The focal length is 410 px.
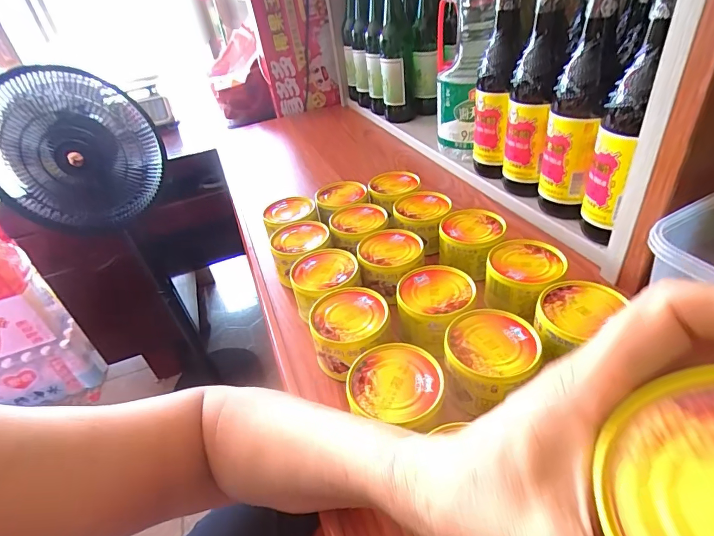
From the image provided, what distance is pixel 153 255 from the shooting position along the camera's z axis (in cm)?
134.6

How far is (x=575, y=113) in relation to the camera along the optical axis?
1.442ft

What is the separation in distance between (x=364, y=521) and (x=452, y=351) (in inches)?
5.17

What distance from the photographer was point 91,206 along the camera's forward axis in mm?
898

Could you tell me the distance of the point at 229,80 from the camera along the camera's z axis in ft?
4.699

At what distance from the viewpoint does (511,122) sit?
1.680ft

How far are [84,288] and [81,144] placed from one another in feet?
2.043

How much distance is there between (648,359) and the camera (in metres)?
0.120

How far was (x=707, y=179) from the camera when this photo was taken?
342mm

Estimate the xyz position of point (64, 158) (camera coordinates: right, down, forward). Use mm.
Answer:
(-613, -230, 852)

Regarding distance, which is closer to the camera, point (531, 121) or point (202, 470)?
point (202, 470)

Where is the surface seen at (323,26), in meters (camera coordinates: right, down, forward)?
(-0.112, -0.810, 1.361)

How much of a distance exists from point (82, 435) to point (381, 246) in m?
0.302

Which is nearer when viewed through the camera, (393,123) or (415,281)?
(415,281)

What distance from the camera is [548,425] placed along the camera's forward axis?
12.6cm

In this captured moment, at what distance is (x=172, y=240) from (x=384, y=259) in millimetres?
1107

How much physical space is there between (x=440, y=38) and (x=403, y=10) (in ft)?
1.171

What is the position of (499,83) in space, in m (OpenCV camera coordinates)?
(0.192, -0.249, 0.546)

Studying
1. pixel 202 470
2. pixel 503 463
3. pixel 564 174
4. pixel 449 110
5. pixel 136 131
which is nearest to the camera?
pixel 503 463

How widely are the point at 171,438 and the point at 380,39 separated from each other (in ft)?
2.869

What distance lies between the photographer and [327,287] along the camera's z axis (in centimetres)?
39.5

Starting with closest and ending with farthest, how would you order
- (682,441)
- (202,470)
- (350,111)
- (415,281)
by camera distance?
(682,441) < (202,470) < (415,281) < (350,111)

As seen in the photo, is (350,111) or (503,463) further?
(350,111)
